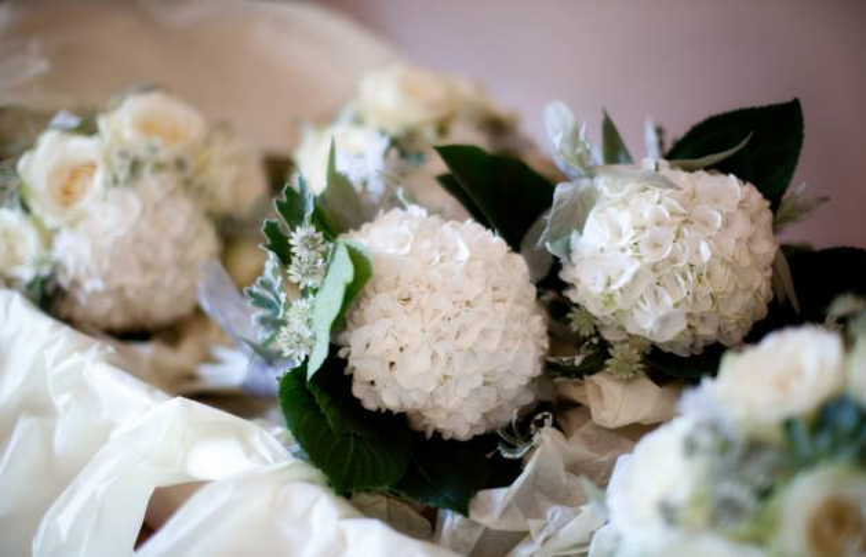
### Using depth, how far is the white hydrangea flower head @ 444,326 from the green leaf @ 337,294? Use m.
0.066 metres.

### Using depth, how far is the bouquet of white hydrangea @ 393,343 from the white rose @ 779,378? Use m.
0.219 metres.

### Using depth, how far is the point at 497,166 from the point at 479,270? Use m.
0.128 metres.

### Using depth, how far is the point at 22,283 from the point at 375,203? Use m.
0.284 metres.

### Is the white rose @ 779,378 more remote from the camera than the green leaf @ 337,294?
No.

